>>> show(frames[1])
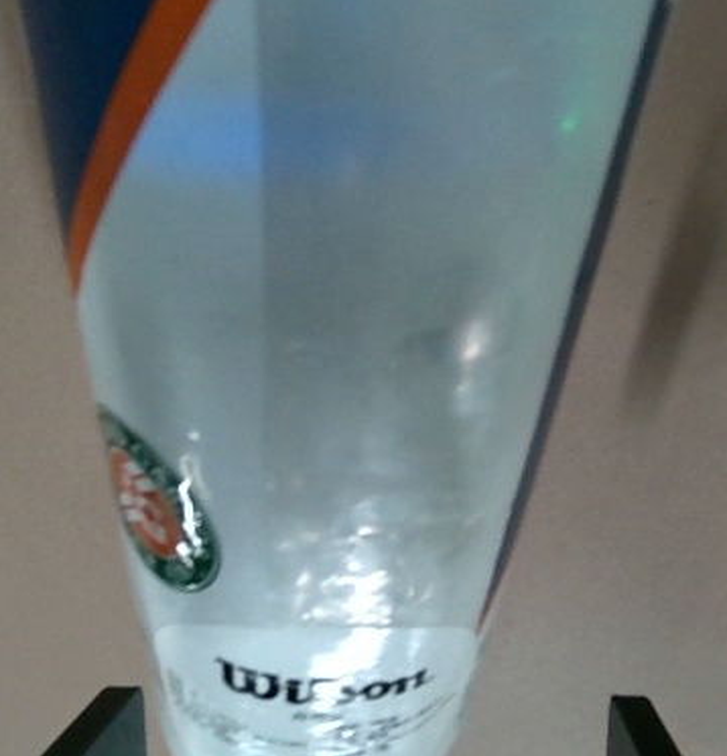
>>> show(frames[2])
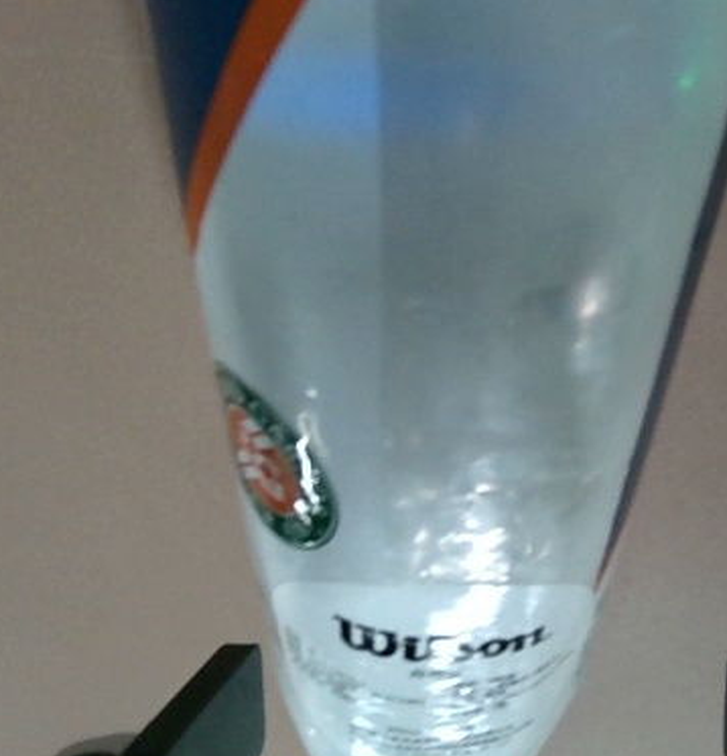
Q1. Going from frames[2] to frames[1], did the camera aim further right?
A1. yes

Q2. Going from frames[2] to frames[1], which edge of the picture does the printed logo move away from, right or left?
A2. right

